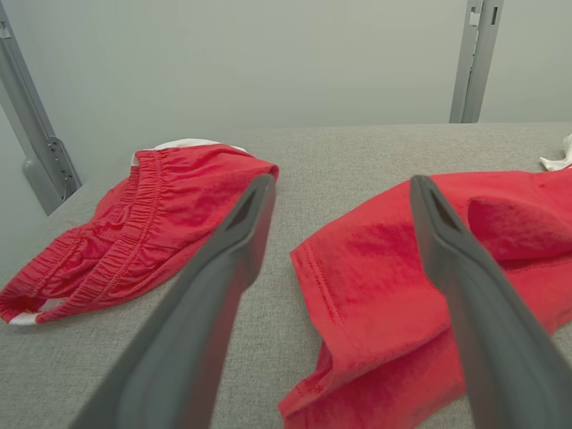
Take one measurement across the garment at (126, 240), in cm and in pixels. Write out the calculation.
True size ≈ 19.7 cm
Opposite edges: (42, 322), (226, 145)
Size in pixels = sqrt((226 - 42)^2 + (322 - 145)^2) = 255 px
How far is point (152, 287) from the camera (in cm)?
24.9
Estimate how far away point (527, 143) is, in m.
0.432
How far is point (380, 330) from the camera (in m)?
0.171
